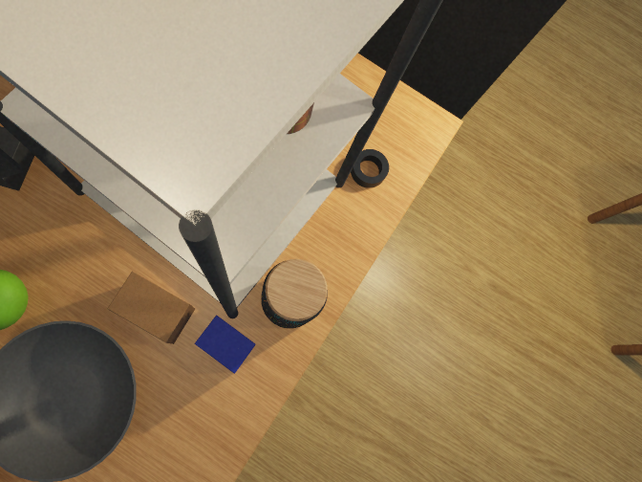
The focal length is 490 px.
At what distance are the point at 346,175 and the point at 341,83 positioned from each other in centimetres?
18.3

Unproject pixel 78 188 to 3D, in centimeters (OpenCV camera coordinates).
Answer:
(-31.5, -6.8, 62.1)

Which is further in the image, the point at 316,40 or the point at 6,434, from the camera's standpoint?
the point at 6,434

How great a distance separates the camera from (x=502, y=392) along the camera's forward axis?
1324mm

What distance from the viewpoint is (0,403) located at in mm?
552

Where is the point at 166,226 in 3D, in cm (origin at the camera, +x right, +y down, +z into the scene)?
(-13.5, -1.3, 42.1)

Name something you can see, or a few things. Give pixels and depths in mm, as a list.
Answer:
- jar (293, 294): 543 mm
- bowl (55, 401): 576 mm
- block (224, 343): 569 mm

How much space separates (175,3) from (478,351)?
4.207 feet

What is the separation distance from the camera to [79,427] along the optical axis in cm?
57.4

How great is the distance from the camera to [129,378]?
56.8cm

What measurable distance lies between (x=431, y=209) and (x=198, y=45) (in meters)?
1.246

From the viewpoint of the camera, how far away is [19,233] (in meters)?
0.618

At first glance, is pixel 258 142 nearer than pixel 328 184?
Yes

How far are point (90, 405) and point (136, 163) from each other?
0.480m

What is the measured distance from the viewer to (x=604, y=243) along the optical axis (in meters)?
1.469

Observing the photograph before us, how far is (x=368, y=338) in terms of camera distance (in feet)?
4.287

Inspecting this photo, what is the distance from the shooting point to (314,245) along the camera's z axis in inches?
26.38
